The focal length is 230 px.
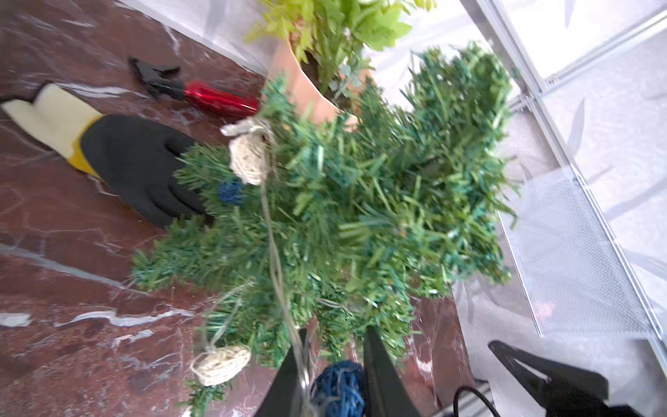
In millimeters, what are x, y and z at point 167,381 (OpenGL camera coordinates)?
(-197, -195, -280)

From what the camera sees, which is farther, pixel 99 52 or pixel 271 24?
pixel 99 52

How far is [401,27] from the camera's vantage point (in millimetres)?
333

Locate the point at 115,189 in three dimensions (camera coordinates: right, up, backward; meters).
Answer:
(-0.263, 0.021, -0.284)

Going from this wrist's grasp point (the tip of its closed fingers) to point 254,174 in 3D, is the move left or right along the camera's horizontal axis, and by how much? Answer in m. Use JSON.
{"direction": "left", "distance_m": 0.053}

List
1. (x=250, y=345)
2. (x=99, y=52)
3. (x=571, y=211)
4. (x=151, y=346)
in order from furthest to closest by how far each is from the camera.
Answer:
(x=571, y=211)
(x=99, y=52)
(x=151, y=346)
(x=250, y=345)

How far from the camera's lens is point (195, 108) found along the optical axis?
0.41m

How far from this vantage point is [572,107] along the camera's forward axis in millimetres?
644

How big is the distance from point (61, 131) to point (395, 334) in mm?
434

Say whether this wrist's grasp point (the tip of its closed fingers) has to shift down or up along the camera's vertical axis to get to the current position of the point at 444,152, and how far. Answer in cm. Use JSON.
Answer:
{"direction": "up", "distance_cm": 8.0}

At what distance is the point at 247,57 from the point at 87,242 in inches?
17.86

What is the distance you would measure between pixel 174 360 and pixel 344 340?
0.730ft

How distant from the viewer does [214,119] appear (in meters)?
0.43

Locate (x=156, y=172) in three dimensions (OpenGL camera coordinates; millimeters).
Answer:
(-239, 45, -318)

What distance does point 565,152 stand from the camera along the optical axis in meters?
0.63

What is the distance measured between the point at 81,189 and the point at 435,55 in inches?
16.04

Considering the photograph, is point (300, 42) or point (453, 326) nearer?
point (300, 42)

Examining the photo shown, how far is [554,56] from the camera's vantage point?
617mm

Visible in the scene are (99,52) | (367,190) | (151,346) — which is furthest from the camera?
(99,52)

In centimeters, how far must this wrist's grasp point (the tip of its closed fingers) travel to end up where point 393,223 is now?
5.2

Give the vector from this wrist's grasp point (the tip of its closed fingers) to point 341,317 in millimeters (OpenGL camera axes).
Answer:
(10, -51, -136)

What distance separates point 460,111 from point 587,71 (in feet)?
2.75

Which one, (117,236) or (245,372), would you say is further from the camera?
(245,372)

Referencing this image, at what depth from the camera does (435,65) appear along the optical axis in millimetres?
146

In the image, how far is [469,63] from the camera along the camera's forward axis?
13.7cm

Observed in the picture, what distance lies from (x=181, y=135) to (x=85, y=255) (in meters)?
0.19

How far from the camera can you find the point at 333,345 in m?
0.23
